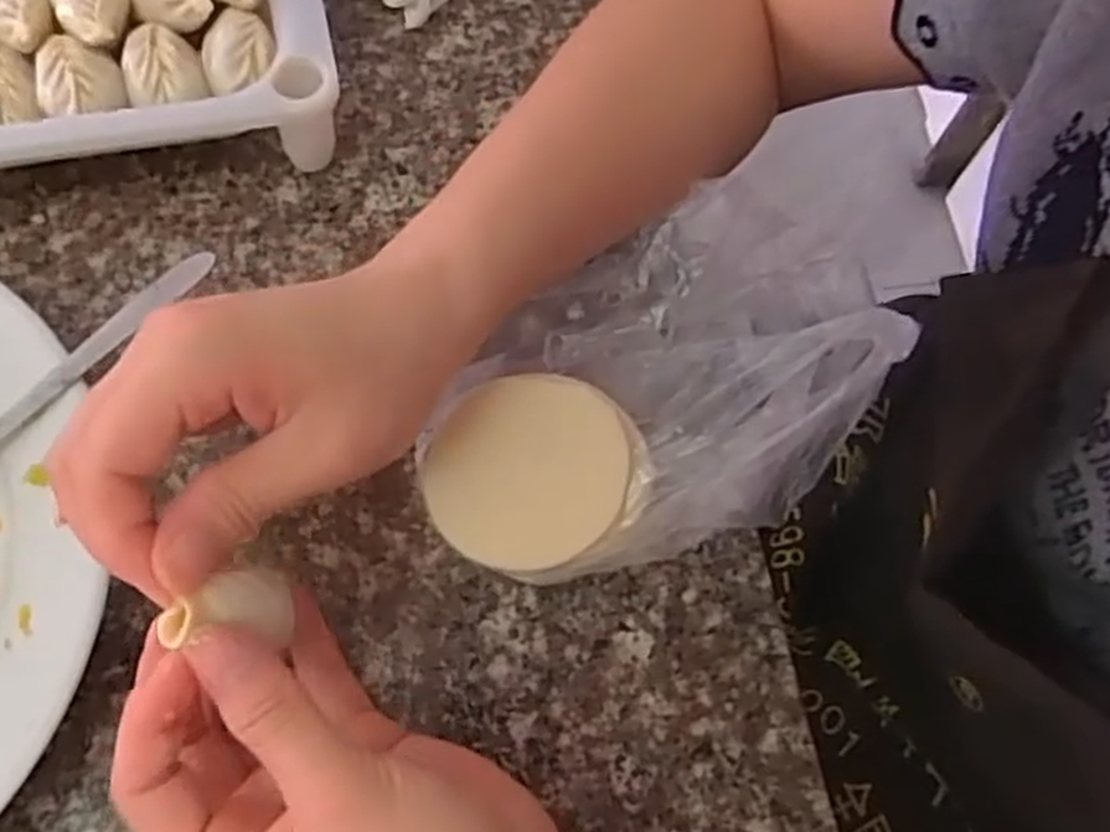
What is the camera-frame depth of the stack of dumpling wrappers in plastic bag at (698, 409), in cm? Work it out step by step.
Edge pixels: (466, 560), (836, 236)
Physical size across the line of sight ≈ 16.4 cm
Apparent size = sqrt((836 - 466)^2 + (560 - 236)^2) = 492 px
Focal length ≈ 960 px
Depth = focal length * physical size / apparent size = 960 * 16.4 / 492 = 32.0 cm
